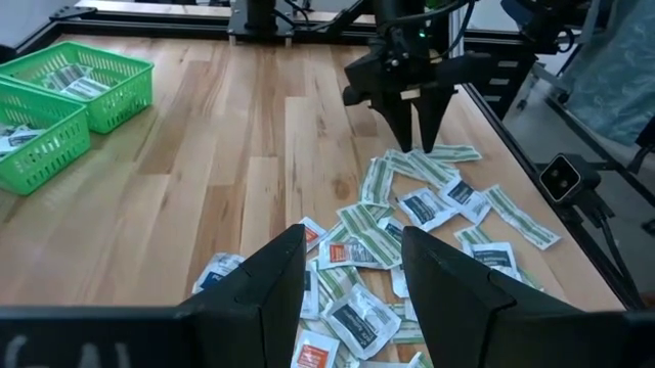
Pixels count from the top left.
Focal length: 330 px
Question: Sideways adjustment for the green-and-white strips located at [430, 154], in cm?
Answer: 12.3 cm right.

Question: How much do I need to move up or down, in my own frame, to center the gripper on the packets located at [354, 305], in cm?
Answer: 13.8 cm down.

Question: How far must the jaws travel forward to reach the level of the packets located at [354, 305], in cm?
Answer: Around 13.5 cm.

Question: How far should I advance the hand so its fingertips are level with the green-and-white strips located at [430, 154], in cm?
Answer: Around 33.4 cm.

